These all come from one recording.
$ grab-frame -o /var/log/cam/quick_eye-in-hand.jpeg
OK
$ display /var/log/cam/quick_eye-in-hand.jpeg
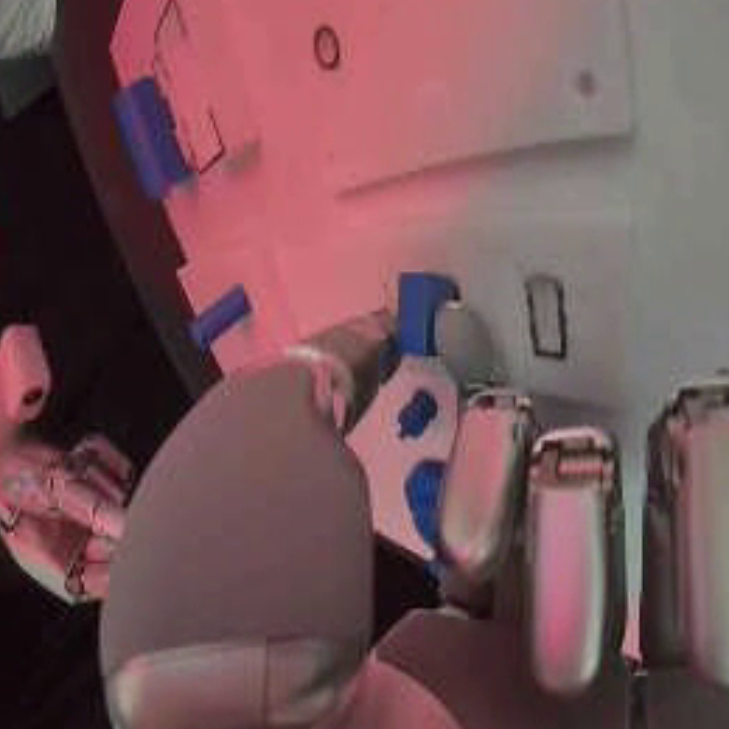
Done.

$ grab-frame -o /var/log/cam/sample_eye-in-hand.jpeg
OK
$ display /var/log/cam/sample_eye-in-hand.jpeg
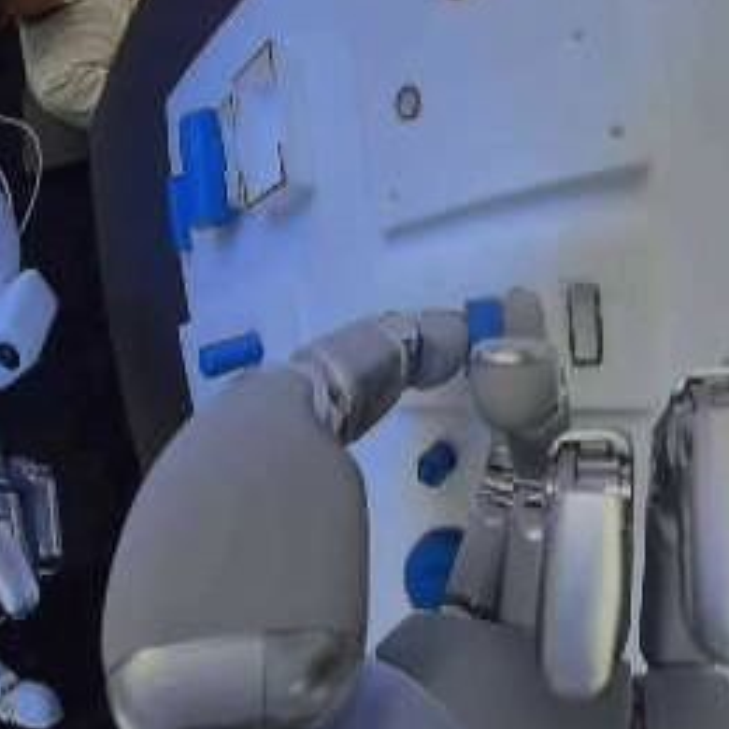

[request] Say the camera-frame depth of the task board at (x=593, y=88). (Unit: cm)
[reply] 10.2 centimeters
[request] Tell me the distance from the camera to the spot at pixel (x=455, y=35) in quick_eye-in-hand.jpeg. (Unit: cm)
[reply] 8.5 centimeters
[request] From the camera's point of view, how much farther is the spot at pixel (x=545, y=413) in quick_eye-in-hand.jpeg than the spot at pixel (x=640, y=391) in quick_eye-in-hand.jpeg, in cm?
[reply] 2.7 centimeters
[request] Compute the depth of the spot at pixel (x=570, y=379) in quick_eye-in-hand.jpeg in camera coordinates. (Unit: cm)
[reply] 11.1 centimeters
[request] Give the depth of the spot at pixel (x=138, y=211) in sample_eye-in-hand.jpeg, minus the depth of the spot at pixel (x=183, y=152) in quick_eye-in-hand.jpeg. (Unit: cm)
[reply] 16.3 centimeters
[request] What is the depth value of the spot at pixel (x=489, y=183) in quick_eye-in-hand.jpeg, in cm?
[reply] 10.4 centimeters
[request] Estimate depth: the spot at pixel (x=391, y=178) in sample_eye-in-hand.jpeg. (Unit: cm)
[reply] 15.8 centimeters
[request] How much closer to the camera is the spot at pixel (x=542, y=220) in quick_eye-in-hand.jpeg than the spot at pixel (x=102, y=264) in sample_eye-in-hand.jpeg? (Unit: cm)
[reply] 37.7 centimeters
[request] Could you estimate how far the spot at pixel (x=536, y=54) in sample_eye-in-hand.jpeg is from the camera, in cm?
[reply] 11.1 centimeters
